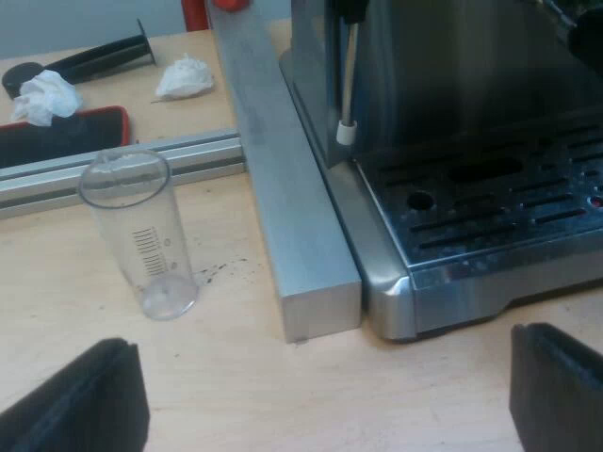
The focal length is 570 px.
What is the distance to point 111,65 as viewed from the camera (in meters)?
0.61

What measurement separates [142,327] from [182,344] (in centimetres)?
3.3

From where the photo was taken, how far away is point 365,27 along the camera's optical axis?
0.35 m

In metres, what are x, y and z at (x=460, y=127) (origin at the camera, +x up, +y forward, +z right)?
(0.084, 0.424, 0.111)

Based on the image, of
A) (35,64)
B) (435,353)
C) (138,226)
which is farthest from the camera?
(35,64)

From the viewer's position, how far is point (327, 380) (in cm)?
35.7

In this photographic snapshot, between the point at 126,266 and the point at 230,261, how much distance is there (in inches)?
3.61

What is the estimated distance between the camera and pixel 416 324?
0.36 meters

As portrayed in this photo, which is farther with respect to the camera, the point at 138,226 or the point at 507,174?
the point at 507,174

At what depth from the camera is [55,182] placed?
18.29 inches

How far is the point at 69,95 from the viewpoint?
1.767 ft

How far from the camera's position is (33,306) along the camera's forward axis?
40.8 cm

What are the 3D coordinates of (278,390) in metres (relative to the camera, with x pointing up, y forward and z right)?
(-0.093, 0.354, -0.019)

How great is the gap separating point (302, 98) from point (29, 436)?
16.56 inches

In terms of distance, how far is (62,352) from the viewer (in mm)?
381

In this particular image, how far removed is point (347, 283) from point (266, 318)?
7.3cm

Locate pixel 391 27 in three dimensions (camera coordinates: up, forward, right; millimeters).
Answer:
(131, 353, 50)

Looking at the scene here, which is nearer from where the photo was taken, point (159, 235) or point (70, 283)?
point (159, 235)

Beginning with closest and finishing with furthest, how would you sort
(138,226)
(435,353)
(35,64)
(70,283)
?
(138,226), (435,353), (70,283), (35,64)

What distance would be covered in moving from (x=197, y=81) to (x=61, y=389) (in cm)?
51.7

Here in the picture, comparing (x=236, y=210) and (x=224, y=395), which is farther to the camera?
(x=236, y=210)

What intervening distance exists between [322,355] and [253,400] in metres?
0.05

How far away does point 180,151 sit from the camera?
1.567ft
